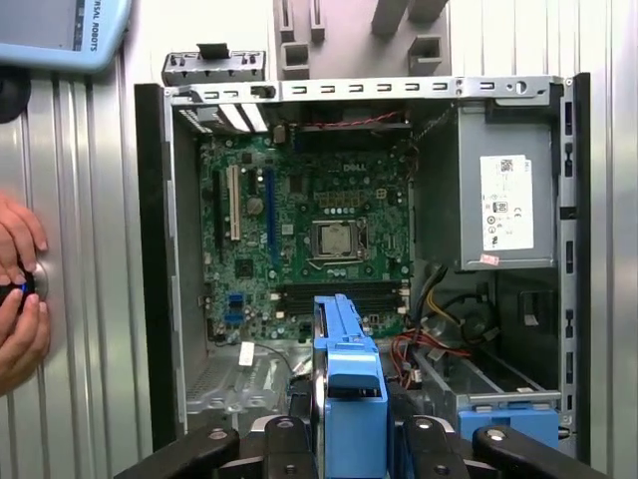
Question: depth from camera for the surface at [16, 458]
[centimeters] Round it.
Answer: The depth is 49 cm.

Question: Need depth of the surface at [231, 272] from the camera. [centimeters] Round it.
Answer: It's 47 cm away.

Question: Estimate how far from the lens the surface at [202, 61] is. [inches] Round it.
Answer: The surface at [202, 61] sits about 14 in away.

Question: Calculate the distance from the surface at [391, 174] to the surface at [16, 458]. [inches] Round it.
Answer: Approximately 23 in.

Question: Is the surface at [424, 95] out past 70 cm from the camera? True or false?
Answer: false

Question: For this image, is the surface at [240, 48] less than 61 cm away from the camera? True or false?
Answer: true

